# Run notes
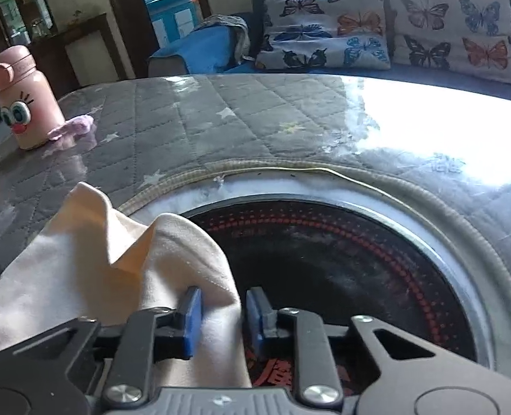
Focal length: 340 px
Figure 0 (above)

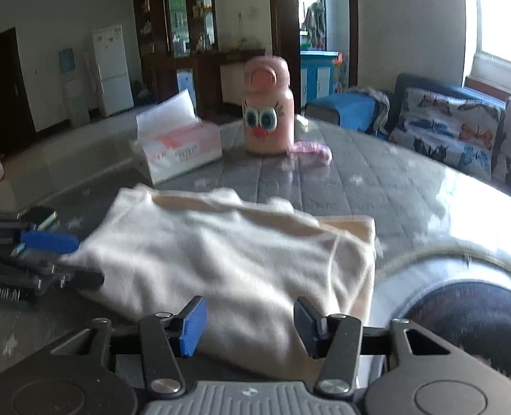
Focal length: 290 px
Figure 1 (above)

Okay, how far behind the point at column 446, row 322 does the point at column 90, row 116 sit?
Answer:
around 368.4 centimetres
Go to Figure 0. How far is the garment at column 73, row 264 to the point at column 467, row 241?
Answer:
around 26.3 centimetres
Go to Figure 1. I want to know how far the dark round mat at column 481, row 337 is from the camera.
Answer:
around 16.5 centimetres
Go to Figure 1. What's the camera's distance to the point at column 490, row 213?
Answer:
around 30.8 centimetres
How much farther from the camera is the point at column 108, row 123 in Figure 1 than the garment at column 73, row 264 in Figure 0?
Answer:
346.5 centimetres
